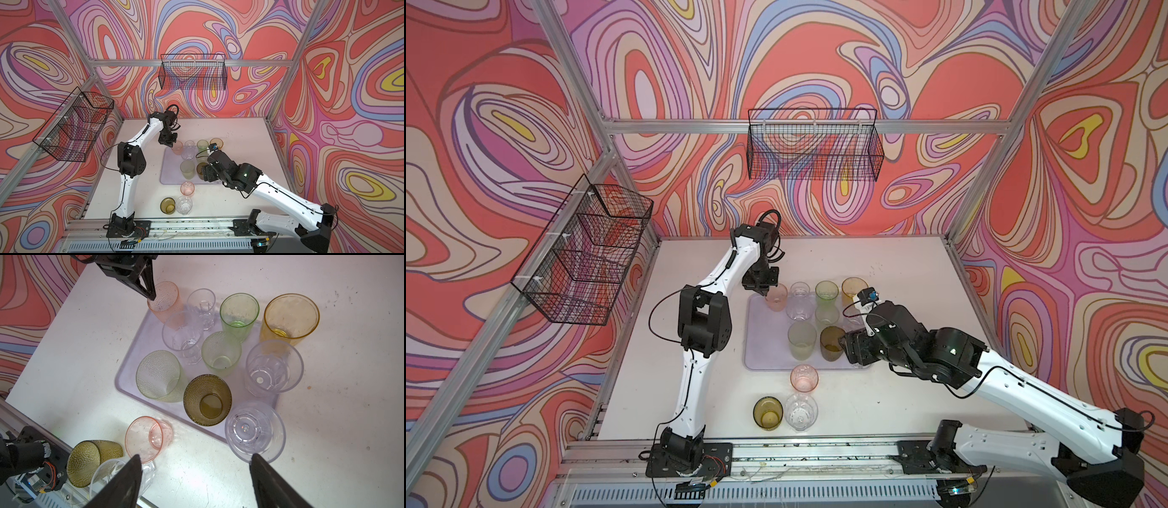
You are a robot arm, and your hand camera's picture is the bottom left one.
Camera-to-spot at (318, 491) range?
The range from the camera to the spot at (318, 491) is 24.5 cm.

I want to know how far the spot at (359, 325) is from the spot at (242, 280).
Straight-line distance, the spot at (359, 325) to the spot at (242, 280): 27.6 cm.

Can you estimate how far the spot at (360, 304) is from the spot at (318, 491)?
The vector from the spot at (318, 491) to the spot at (360, 304) has a length of 37.2 cm.

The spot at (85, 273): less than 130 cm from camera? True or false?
True

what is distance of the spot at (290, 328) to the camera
In this image, the depth of the spot at (290, 328) is roughly 30.0 cm.

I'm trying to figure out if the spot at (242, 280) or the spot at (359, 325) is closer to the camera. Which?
Between the spot at (242, 280) and the spot at (359, 325), the one more in the foreground is the spot at (359, 325).

